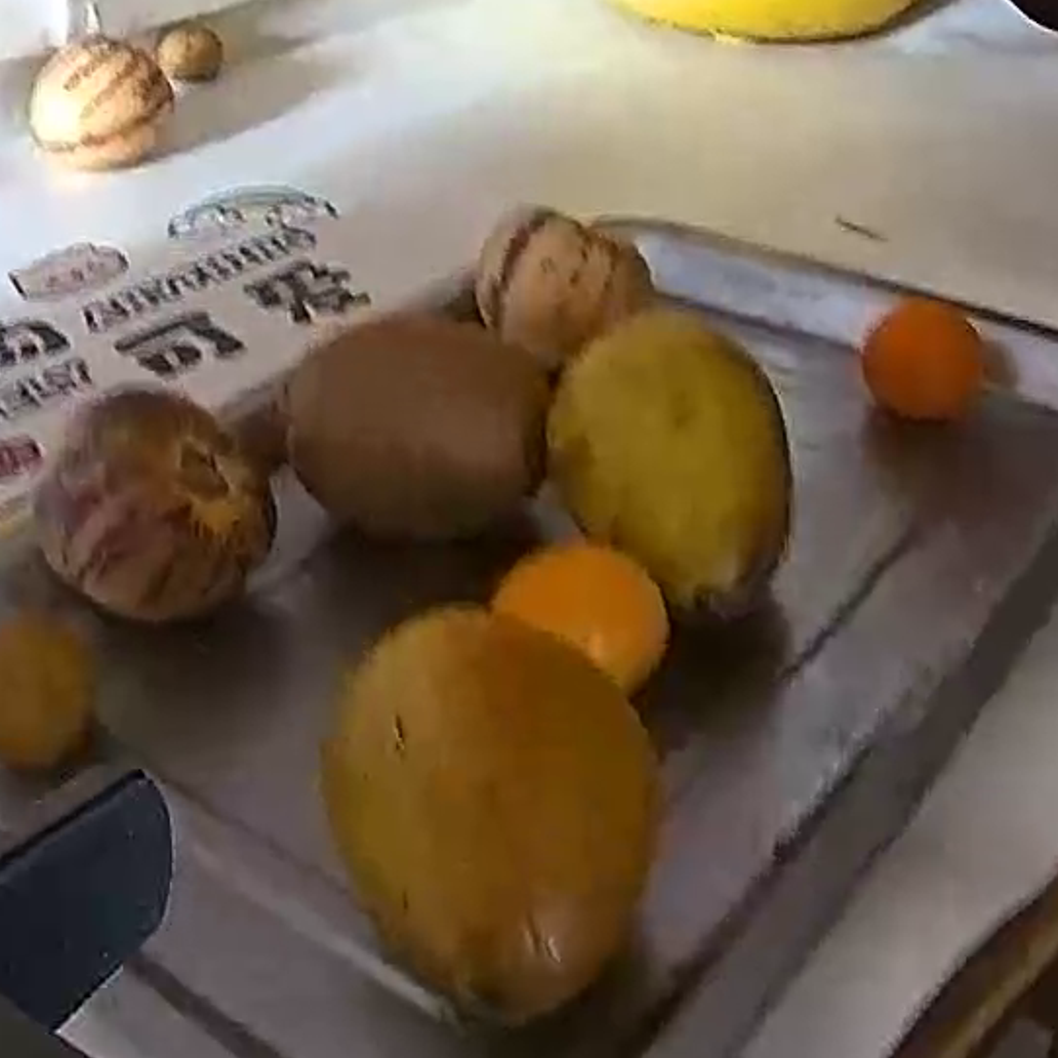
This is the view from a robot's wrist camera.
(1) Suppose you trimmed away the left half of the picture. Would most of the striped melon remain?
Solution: no
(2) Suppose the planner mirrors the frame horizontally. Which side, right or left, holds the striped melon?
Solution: right
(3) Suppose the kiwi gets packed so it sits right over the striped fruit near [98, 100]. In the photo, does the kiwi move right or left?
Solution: left
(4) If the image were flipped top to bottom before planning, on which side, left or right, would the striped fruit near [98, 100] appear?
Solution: left
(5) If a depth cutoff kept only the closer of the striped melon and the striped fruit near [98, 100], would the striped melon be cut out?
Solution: no
